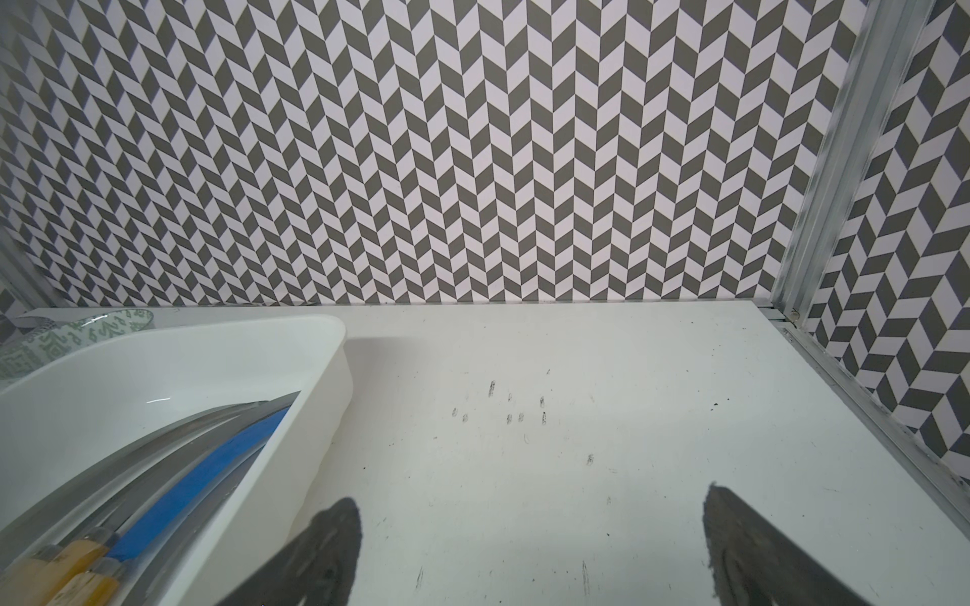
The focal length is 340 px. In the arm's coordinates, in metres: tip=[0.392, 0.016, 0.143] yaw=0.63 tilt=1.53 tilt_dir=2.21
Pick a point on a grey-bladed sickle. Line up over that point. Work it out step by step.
Grey-bladed sickle: pixel (203, 419)
Spot straight below the gripper: below the picture
Offset right in the picture ~ -0.283 m
Offset up in the picture ~ 0.163 m
Picture right, in the arm's axes = (cos(yaw), sin(yaw)) = (cos(0.63), sin(0.63)) = (0.808, 0.589)
Picture up, in the arm's axes = (-sin(yaw), cos(yaw)) = (-0.589, 0.808)
Move = offset right * picture right + offset up * picture up = -0.283 * (0.808, 0.589) + 0.163 * (-0.589, 0.808) = (-0.325, -0.035) m
New position = tip + move = (0.392, 0.016) + (-0.325, -0.035) = (0.067, -0.019) m
Length of the move = sqrt((-0.325)**2 + (-0.035)**2) = 0.327 m
Lined up already (within 0.02 m)? 0.327 >= 0.02, so no
